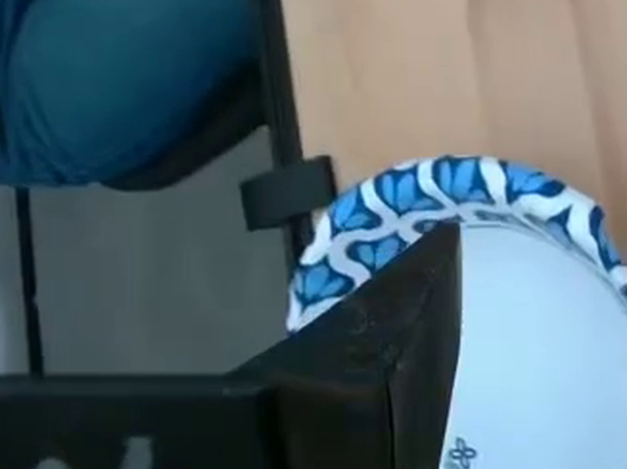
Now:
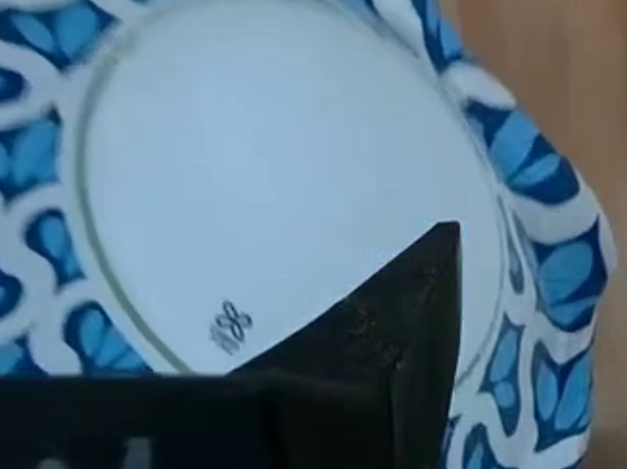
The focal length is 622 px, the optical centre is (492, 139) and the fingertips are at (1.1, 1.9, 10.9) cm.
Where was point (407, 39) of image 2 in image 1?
[588, 253]
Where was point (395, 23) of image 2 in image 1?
[581, 244]
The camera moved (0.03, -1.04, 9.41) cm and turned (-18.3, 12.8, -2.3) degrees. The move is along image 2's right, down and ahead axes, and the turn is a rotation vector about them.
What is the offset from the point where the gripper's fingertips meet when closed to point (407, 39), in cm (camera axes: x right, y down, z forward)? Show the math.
In image 1: (588, 253)
Lens distortion: small
Without the rotation = (588, 253) rotated by (18.3, -12.8, 2.3) degrees = (446, 53)
Shift in x = 446 − 407 = 39 px
Pixels from centre = 446 − 492 = -46 px
Depth = (focal length × move right − pixels from centre × move ahead) / shift = (622 × 0.03 − (-46) × 9.41) / 39 = (18.66 − (-432.86)) / 39 = 451.52 / 39 = 11.6 cm
Right of the camera = (x − centre x) × depth / focal length = (407 − 492) × 11.6 / 622 = -1.6 cm
Down from the camera = (y − centre y) × depth / focal length = (39 − 139) × 11.6 / 622 = -1.9 cm
From the fingertips = (right, down, depth) − fingertips = (-1.6, -1.9, 11.6) − (1.1, 1.9, 10.9) = (-2.7, -3.8, 0.7) cm
If I closed now, would that point be between the fingertips? no
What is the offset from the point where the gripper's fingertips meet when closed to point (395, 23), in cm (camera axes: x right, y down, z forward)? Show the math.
In image 1: (581, 244)
Lens distortion: small
Without the rotation = (581, 244) rotated by (18.3, -12.8, 2.3) degrees = (440, 43)
Shift in x = 440 − 395 = 45 px
Pixels from centre = 440 − 492 = -52 px
Depth = (focal length × move right − pixels from centre × move ahead) / shift = (622 × 0.03 − (-52) × 9.41) / 45 = (18.66 − (-489.32)) / 45 = 507.98 / 45 = 11.3 cm
Right of the camera = (x − centre x) × depth / focal length = (395 − 492) × 11.3 / 622 = -1.8 cm
Down from the camera = (y − centre y) × depth / focal length = (23 − 139) × 11.3 / 622 = -2.1 cm
From the fingertips = (right, down, depth) − fingertips = (-1.8, -2.1, 11.3) − (1.1, 1.9, 10.9) = (-2.9, -4.0, 0.4) cm
If I closed now, would that point be between the fingertips? no
